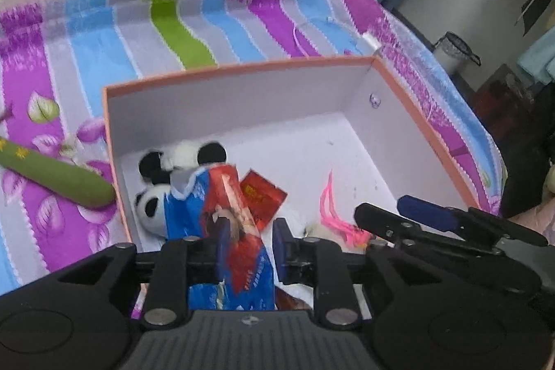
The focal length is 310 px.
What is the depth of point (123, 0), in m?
0.433
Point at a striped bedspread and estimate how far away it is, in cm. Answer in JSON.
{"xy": [27, 72], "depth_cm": 34.2}
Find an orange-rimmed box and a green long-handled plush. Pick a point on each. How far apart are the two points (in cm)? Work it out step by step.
Orange-rimmed box: pixel (294, 121), depth ≈ 42.6 cm
Green long-handled plush: pixel (73, 182), depth ≈ 28.5 cm
Gap in the image plane ≈ 26.0 cm
Depth gap = 42.6 - 28.5 = 14.1 cm
Total distance = √(gap in the image plane² + depth gap²) = √(26.0² + 14.1²) = 29.6 cm
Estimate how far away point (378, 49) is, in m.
0.551
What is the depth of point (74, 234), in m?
0.279
